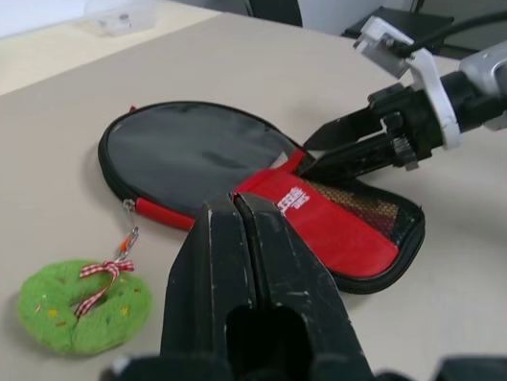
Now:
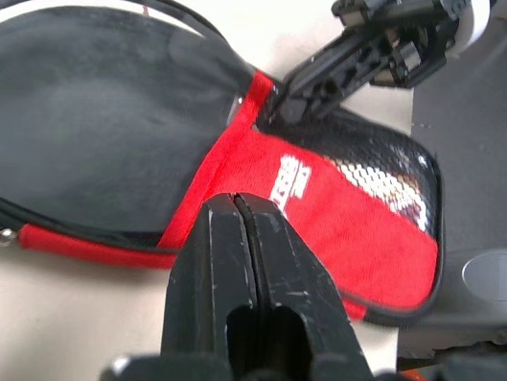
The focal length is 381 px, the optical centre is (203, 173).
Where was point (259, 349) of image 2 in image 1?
on the gripper
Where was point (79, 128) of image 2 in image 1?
hidden
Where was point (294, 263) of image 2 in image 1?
on the gripper
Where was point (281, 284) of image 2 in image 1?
on the gripper
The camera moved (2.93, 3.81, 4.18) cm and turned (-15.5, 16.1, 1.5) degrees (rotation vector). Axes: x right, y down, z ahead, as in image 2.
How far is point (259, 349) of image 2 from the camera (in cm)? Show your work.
Match in image 1: it moves with the camera, so can't triangulate
Depth by eye ≈ 6.1 cm
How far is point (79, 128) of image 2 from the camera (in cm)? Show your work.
Match in image 1: hidden, so can't triangulate
Depth by eye ≈ 16.9 cm
